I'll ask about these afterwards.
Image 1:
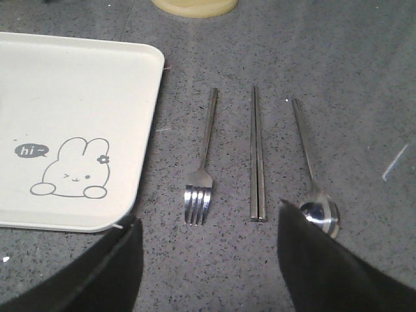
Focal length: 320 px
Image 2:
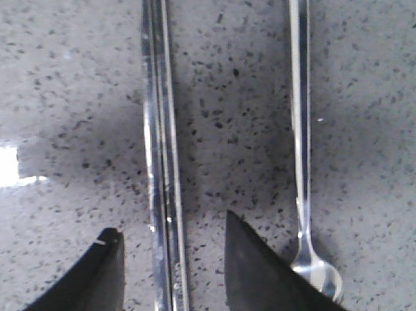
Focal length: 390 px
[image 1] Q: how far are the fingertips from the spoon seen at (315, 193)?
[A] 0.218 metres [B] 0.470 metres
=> A
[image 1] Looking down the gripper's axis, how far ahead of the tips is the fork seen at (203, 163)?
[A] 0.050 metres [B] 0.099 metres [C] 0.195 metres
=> C
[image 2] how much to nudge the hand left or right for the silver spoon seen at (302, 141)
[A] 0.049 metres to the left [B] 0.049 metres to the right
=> B
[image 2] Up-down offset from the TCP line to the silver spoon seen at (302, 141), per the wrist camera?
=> 0.018 metres up
